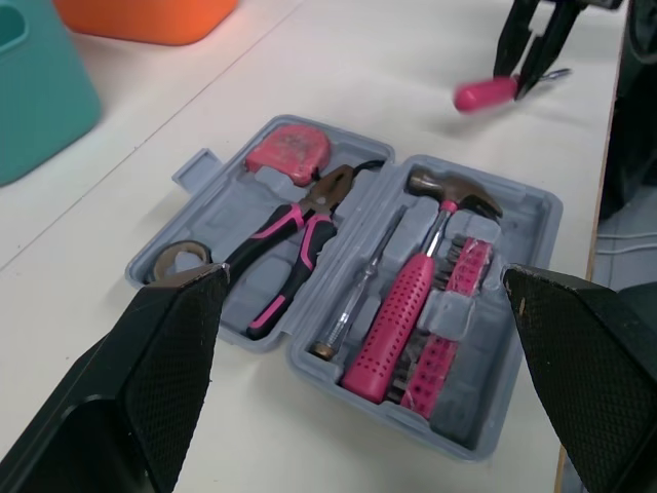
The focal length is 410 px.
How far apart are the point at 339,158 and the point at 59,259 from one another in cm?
23.5

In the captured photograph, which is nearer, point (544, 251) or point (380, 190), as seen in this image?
point (544, 251)

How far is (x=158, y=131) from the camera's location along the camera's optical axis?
0.403 metres

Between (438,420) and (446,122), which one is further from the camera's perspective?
(446,122)

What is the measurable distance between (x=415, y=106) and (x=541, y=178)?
138mm

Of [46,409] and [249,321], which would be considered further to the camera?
[249,321]

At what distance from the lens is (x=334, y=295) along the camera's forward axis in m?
0.253

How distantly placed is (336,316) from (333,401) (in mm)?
49

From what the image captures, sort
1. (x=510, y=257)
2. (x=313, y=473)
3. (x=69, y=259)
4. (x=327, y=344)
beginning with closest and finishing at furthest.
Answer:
(x=313, y=473), (x=327, y=344), (x=510, y=257), (x=69, y=259)

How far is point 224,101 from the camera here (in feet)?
1.398

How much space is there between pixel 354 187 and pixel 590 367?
0.254 m

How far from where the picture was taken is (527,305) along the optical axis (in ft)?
0.299

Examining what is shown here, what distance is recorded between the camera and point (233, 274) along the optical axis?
0.885 ft

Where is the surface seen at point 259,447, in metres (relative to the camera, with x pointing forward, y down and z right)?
(0.216, 0.109, -0.039)

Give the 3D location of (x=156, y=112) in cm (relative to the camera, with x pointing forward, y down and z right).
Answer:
(42.4, -14.0, -18.4)

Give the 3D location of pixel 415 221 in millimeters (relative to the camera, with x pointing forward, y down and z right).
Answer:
(287, -17, 60)

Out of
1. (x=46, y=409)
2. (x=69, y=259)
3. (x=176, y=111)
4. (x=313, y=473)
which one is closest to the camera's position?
(x=46, y=409)

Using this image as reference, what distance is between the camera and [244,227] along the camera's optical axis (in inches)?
11.76

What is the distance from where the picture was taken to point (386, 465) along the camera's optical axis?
20.6cm

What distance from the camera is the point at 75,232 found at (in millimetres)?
326

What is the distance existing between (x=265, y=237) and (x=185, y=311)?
21.0cm

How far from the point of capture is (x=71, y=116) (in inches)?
14.96

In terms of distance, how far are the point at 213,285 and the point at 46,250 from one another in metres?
0.301
